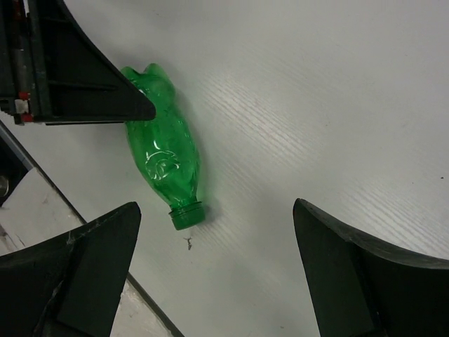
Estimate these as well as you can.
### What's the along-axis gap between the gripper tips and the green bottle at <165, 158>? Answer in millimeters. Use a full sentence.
Only counting the approach direction, the green bottle at <165, 158> is forward of the fingertip plane by 91 millimeters.

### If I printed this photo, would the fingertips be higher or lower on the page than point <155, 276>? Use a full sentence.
The fingertips are higher in the photo.

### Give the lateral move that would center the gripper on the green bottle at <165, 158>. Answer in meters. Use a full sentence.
The left/right displacement of the green bottle at <165, 158> relative to the tool tip is 0.050 meters left.

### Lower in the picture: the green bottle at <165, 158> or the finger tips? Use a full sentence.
In the picture, the finger tips appear lower than the green bottle at <165, 158>.

